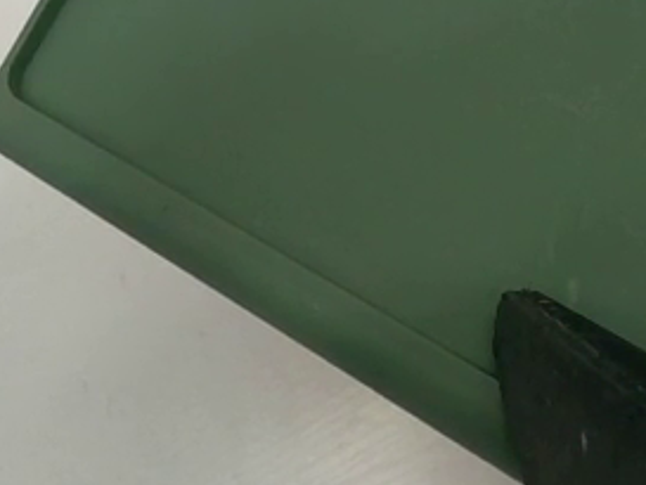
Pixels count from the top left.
Estimate the true distance between the spot at (138,83) and the spot at (320,464). [cm] Reply in plain English.
=> The 3D distance between the spot at (138,83) and the spot at (320,464) comes to 23.4 centimetres.
Compute the norm of the vector from the spot at (261,242) to the spot at (299,289). [cm] Reply in plain English.
=> Between the spot at (261,242) and the spot at (299,289), the distance is 1.1 centimetres.
Determine the additional camera distance of the spot at (320,464) over the spot at (299,289). [cm] Reply in plain English.
=> Depth-wise, the spot at (320,464) exceeds the spot at (299,289) by 21.3 centimetres.
Calculate the distance from the spot at (221,36) to the spot at (79,230). [cm] Reply in plain English.
=> The distance from the spot at (221,36) to the spot at (79,230) is 26.5 centimetres.
Report the depth value at the spot at (412,93). [cm] Reply in plain English.
=> The camera sees the spot at (412,93) at a depth of 16.6 centimetres.
Checking: how far is the spot at (261,242) from my camera right now? [cm] Reply in plain English.
=> The spot at (261,242) lies at roughly 16.7 centimetres from the camera.
How much distance separates the camera from the spot at (221,36)? [cm] Reply in plain English.
=> The distance between the camera and the spot at (221,36) comes out to 17.8 centimetres.
